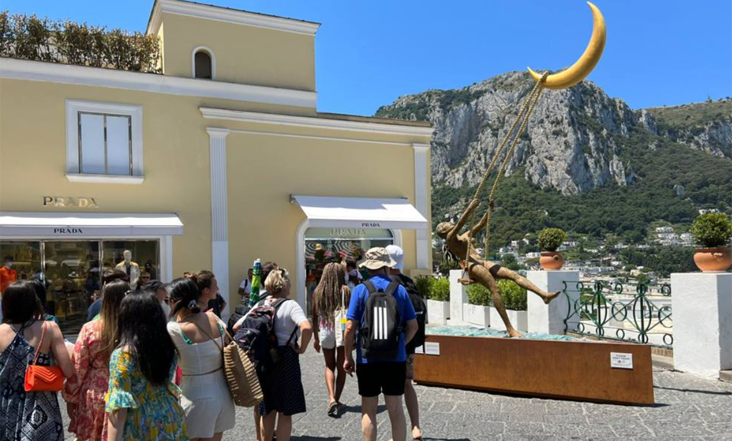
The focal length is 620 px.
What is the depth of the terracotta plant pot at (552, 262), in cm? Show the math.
Edges: (539, 261), (563, 261)
True size ≈ 38.1 cm
Size in the image = 563 − 539 = 24 px
Depth = focal length × true size ÷ size in the image = 620 × 38.1 ÷ 24 = 984.2 cm
